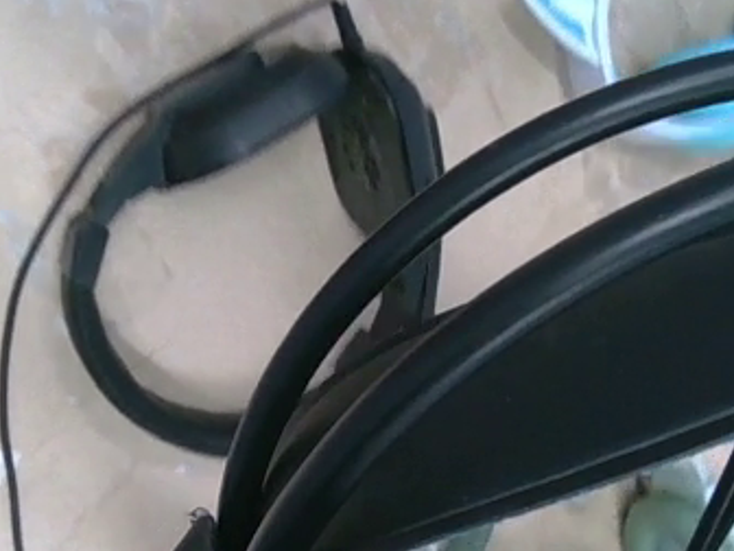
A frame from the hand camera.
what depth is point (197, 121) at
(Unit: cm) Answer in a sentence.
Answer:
The distance from the camera to point (197, 121) is 36.4 cm.
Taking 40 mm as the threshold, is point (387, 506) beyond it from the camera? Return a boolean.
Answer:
True
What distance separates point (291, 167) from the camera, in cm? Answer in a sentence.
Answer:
In this image, the depth of point (291, 167) is roughly 44.9 cm.
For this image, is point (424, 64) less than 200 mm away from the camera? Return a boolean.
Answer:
False
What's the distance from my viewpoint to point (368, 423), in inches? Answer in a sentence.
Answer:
Point (368, 423) is at a depth of 4.2 in.
